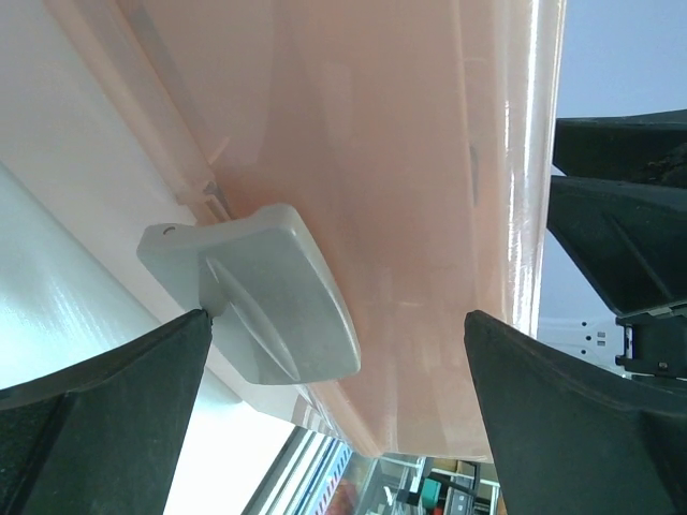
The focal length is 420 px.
Q1. Estimate the camera's range to pixel (515,48). Reply in plain English.
A1. 9.1 cm or so.

Q2. If I drew a straight line from pixel (515,48) to the grey latch at (268,295), how long would it be? Reply in plain English.
A2. Just about 9.3 cm.

Q3. Depth ordering question: pixel (142,44) in front of pixel (86,427) relative to the camera?
A3. no

Q4. Range to the grey latch at (268,295)? Reply in plain English.
A4. Depth: 13.0 cm.

